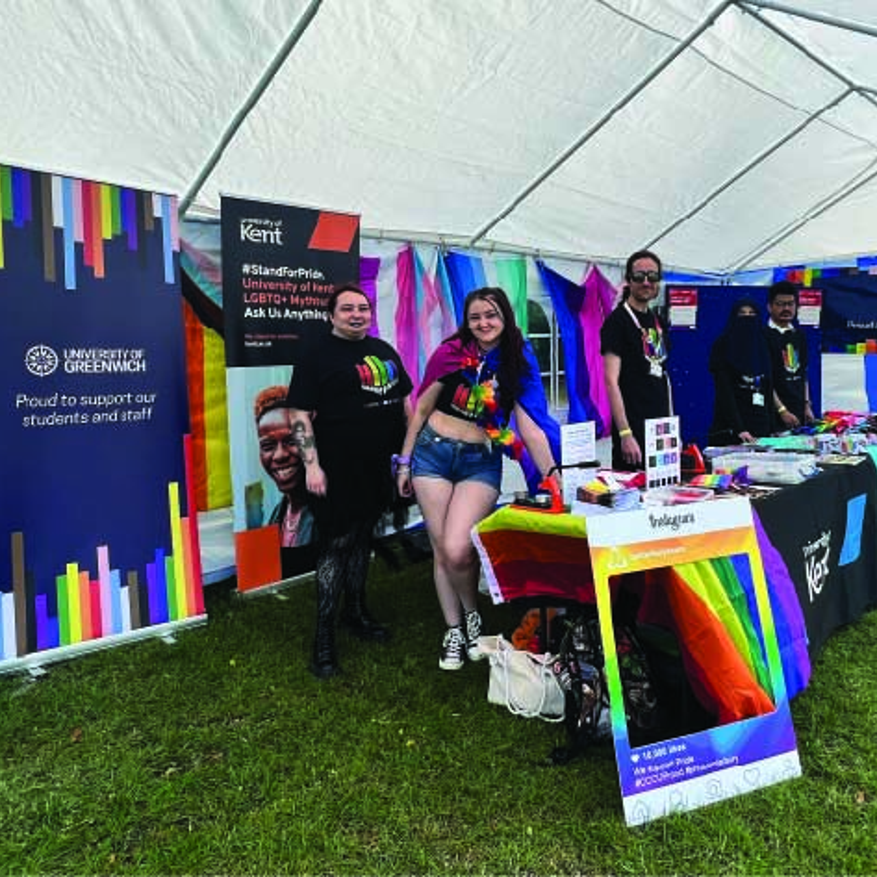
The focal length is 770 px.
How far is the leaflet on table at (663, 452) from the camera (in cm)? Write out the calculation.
Endpoints: (663, 417), (663, 487)
Physical size ≈ 23.3 cm
Size in the image = 487 − 417 = 70 px
Distance = focal length × physical size ÷ size in the image = 770 × 23.3 ÷ 70 = 256.3 cm
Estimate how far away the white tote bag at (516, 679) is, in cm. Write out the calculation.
Endpoints: (480, 638), (562, 720)
Physical size ≈ 37.8 cm
Size in the image = √((562 − 480)² + (720 − 638)²) = 116 px
Distance = focal length × physical size ÷ size in the image = 770 × 37.8 ÷ 116 = 250.9 cm
